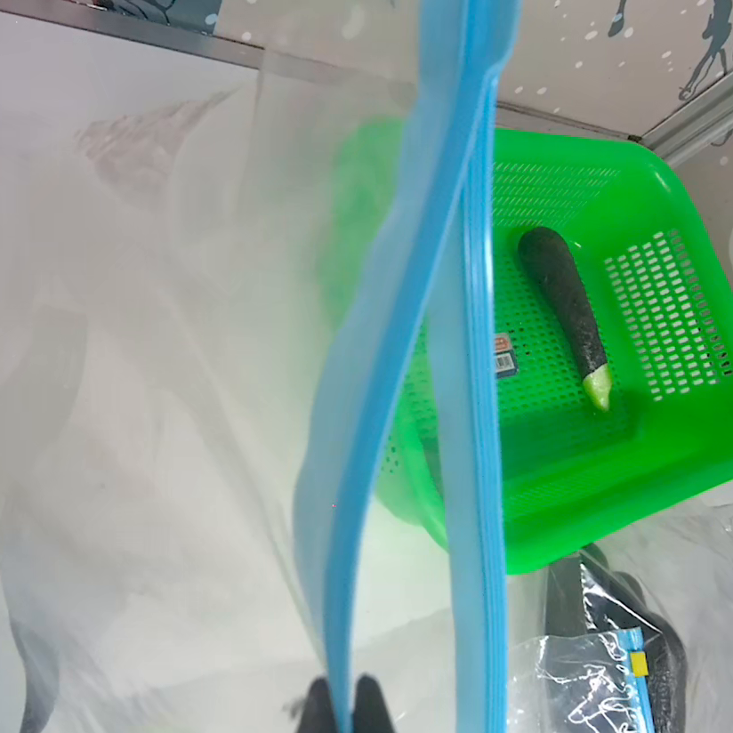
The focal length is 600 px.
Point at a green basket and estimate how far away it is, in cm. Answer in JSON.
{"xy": [607, 449], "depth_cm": 51.6}
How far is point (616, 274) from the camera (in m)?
0.571
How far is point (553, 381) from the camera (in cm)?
51.1
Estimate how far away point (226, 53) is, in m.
0.479
